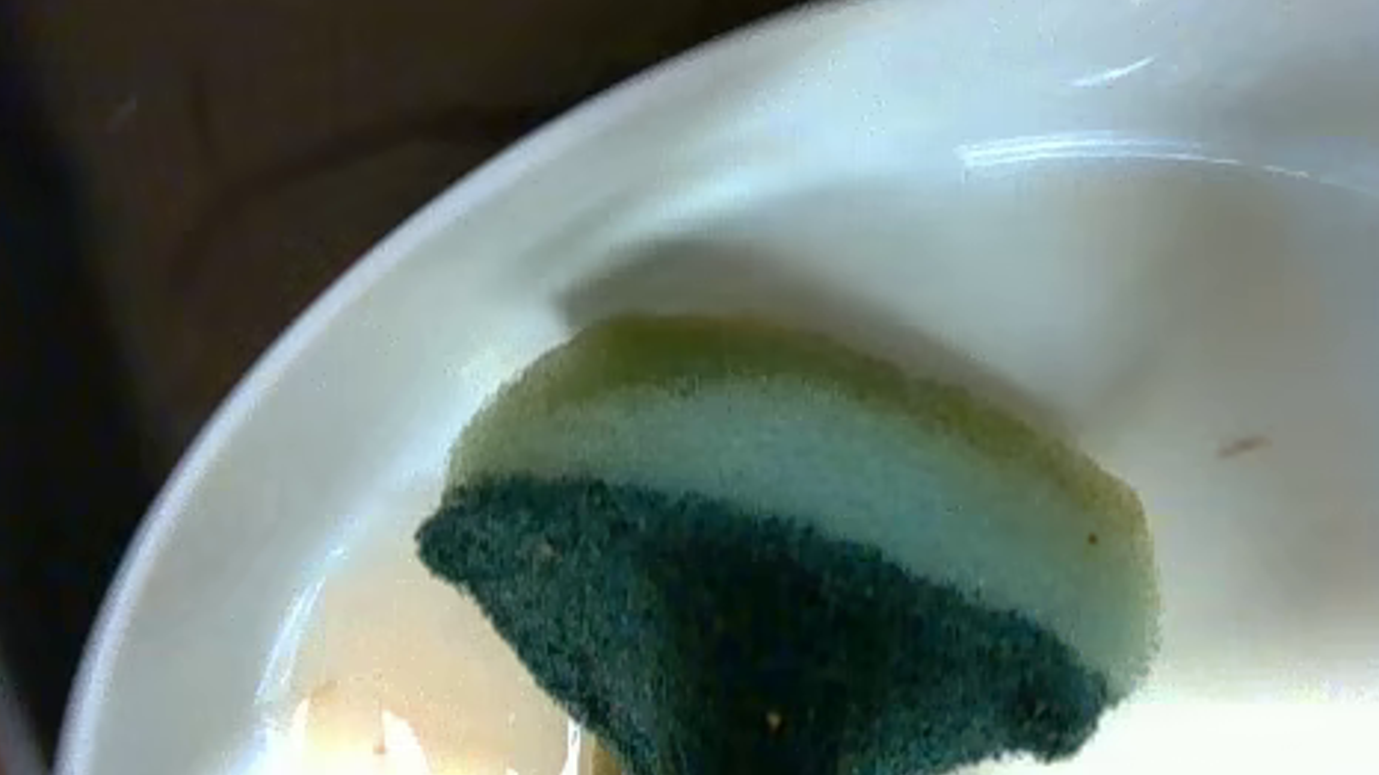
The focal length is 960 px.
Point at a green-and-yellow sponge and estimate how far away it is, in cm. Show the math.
Location: (797, 584)
Endpoints: (593, 325), (987, 759)
Size in the image = √((987 − 593)² + (759 − 325)²) = 586 px
Actual size ≈ 5.2 cm
Depth = focal length × actual size / size in the image = 960 × 5.2 / 586 = 8.5 cm
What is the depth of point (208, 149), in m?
0.087
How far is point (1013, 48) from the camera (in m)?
0.077
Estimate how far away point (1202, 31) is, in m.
0.076
